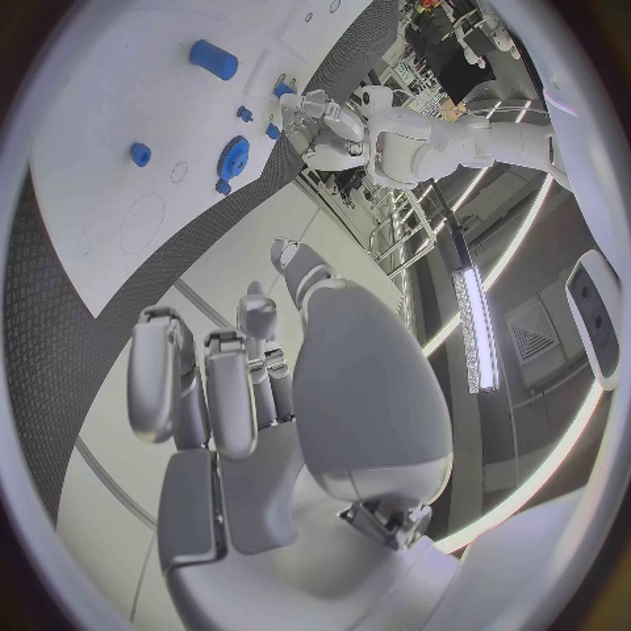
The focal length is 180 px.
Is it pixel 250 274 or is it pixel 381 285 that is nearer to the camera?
pixel 250 274

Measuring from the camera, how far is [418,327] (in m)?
2.351

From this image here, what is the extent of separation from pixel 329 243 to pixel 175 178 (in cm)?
127.5

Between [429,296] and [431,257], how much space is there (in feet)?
1.906

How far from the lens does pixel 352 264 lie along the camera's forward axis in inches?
53.01

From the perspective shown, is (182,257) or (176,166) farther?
(182,257)

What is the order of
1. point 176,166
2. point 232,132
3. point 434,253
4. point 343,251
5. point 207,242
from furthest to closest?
point 434,253 > point 343,251 > point 207,242 > point 232,132 > point 176,166

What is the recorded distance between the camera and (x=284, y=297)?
1209 millimetres

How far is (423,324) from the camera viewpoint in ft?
7.600

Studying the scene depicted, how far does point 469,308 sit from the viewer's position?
50.1cm

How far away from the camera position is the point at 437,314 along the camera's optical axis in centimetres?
219.9

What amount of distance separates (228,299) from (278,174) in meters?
0.660

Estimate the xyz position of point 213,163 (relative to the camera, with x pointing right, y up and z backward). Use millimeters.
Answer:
(-139, 177, -198)

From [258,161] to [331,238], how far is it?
42.51 inches

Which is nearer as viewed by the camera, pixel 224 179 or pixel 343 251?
pixel 224 179

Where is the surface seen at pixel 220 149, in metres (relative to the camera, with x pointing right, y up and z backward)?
(-0.126, 0.188, -0.189)

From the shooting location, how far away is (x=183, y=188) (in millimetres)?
174

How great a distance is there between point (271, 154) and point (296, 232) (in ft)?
3.249

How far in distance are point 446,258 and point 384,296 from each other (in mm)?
1919

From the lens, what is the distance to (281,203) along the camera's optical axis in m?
1.244

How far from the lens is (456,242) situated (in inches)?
22.13

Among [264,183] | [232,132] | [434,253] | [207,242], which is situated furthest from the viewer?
[434,253]

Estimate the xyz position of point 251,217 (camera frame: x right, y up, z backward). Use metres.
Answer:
(-0.390, 0.532, -1.089)
